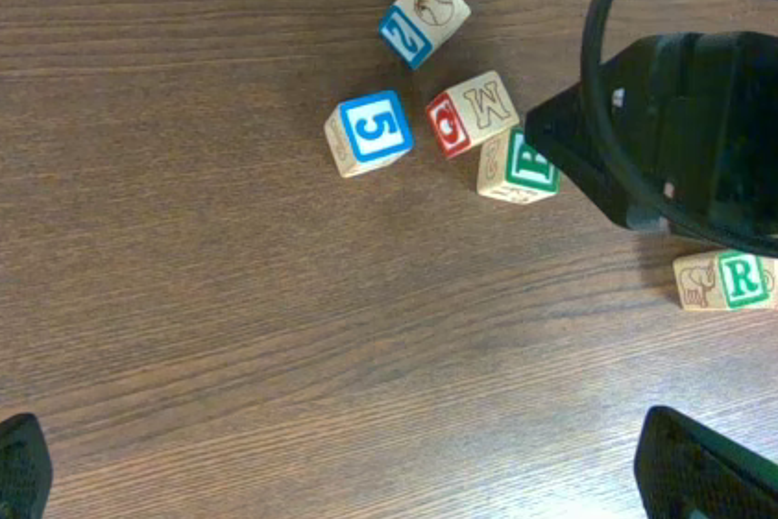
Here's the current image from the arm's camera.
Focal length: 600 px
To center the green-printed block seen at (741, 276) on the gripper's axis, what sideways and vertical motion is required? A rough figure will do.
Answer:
Right 22 centimeters, then down 9 centimeters.
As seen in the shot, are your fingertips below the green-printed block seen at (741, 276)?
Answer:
Yes.
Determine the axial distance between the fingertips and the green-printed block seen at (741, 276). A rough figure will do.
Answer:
21 centimeters.
